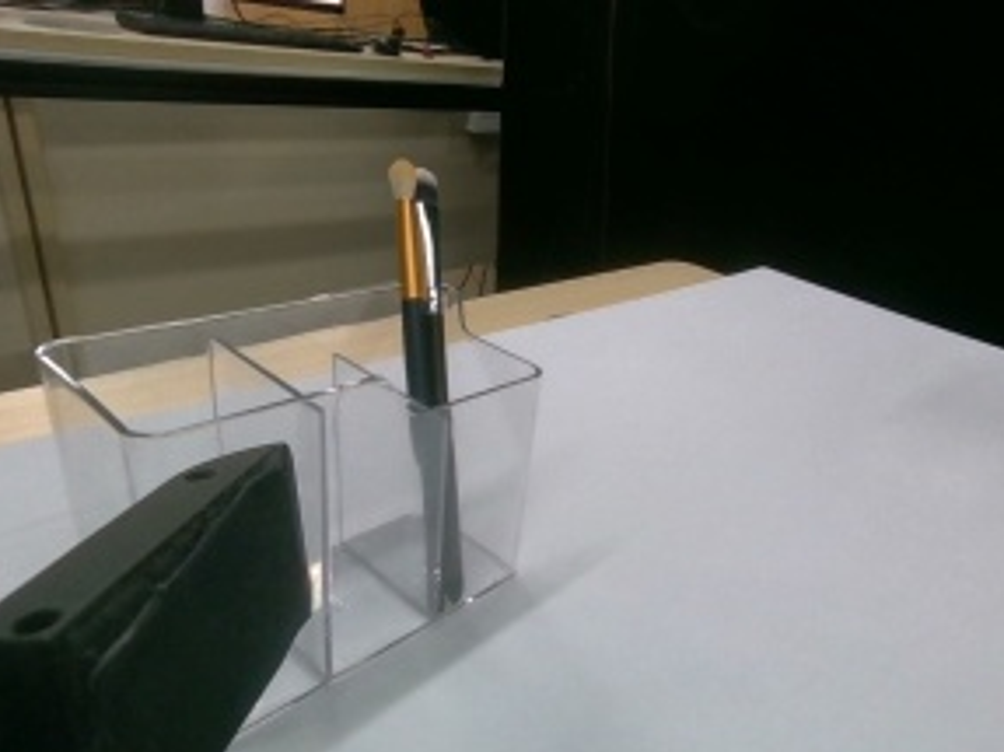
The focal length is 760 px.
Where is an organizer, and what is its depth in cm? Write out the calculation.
Pixel: (183, 393)
Endpoints: (279, 306), (339, 672)
Apparent size = sqrt((339 - 279)^2 + (672 - 306)^2) = 371 px
True size: about 11.5 cm
Distance from the camera = focal length * true size / apparent size = 760 * 11.5 / 371 = 23.6 cm
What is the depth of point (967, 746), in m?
0.249
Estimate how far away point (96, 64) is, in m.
0.865
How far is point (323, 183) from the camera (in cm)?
160.9
